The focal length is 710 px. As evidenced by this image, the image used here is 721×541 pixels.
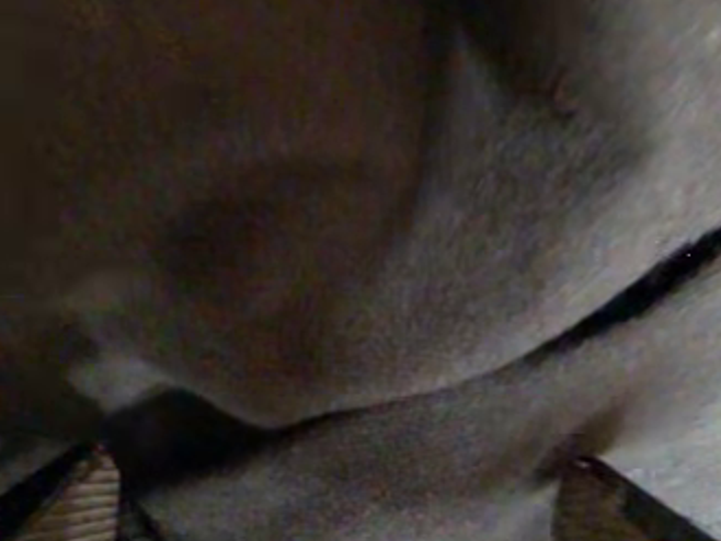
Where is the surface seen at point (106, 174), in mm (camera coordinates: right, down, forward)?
(-30, -11, 83)

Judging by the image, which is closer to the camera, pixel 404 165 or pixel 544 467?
pixel 404 165

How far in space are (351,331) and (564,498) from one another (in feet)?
0.122

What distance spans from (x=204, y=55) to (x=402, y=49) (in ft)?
0.073

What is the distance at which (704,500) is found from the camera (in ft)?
0.414

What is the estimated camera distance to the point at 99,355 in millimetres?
96

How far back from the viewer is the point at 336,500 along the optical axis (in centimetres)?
10.2

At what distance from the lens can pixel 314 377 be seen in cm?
9.0

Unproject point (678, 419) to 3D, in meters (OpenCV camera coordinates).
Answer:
(0.050, 0.023, 0.114)

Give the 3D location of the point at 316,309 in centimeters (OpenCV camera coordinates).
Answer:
(-0.5, 0.5, 8.8)

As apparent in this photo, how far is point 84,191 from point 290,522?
54mm

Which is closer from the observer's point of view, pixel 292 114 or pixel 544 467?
pixel 292 114

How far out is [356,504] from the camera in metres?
0.103

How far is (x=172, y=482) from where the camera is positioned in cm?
10.0

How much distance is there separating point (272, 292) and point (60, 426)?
0.038 m

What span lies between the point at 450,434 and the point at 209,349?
3.5 cm

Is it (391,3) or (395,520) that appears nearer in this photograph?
(391,3)

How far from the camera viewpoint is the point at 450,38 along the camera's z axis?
0.079m

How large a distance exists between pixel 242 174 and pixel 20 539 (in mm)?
45

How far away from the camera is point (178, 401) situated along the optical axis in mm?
99

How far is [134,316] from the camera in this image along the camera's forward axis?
0.298 ft
